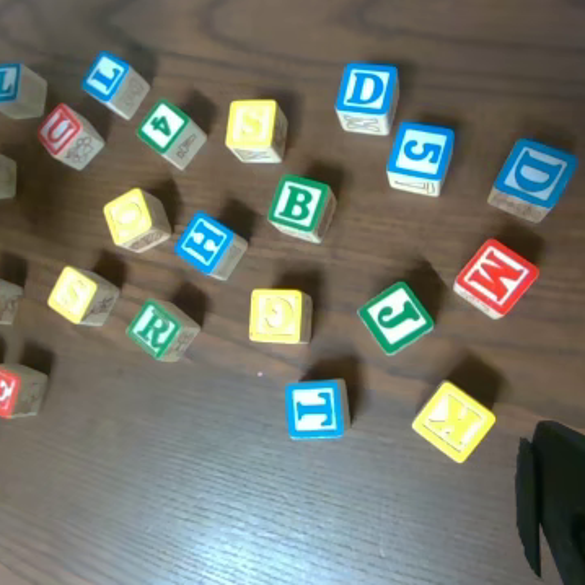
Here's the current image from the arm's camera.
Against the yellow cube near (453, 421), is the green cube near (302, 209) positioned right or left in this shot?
Left
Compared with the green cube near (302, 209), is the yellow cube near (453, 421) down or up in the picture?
Down
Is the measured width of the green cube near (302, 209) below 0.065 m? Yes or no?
Yes
